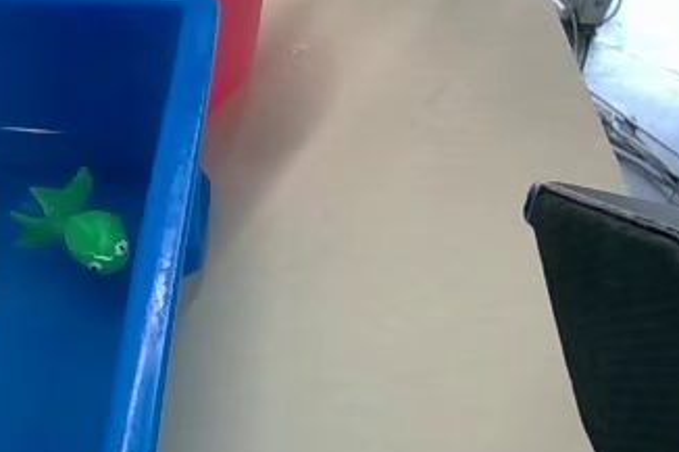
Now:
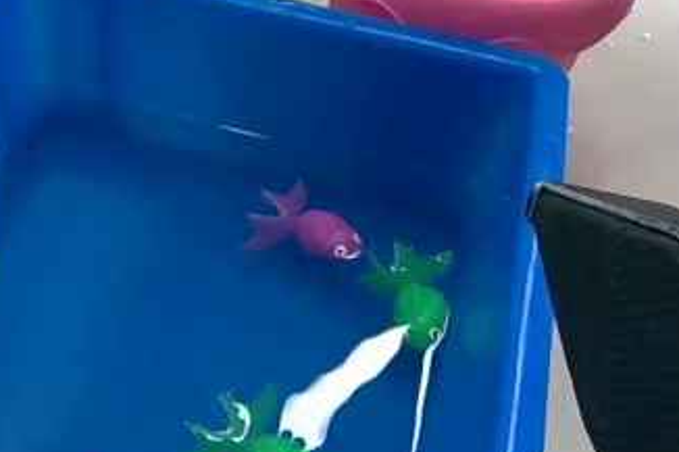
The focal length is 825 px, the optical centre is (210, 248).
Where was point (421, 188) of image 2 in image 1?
[106, 148]
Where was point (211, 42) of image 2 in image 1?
out of view
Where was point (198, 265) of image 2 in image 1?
out of view
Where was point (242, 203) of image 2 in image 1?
out of view
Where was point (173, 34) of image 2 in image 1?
out of view
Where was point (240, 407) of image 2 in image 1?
out of view
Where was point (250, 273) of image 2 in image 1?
out of view
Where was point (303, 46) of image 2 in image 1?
out of view
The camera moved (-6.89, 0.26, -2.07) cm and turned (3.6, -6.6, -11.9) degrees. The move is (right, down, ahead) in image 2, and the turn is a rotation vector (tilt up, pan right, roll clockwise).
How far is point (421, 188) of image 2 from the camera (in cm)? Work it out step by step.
Same point in image 1: (106, 148)
Lens distortion: small
Without the rotation = (106, 148) rotated by (-3.6, 6.6, 11.9) degrees = (218, 191)
Shift in x = 218 − 421 = -203 px
Pixels from centre = 218 − 210 = 8 px
Depth = (focal length × move right − pixels from centre × move ahead) ÷ shift = (825 × (-6.89) − 8 × (-2.07)) ÷ (-203) = (-5684.25 − (-16.56)) ÷ (-203) = -5667.69 ÷ (-203) = 27.9 cm
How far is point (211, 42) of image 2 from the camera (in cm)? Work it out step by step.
Same point in image 1: out of view, so can't triangulate
Estimated depth ≈ 28.0 cm
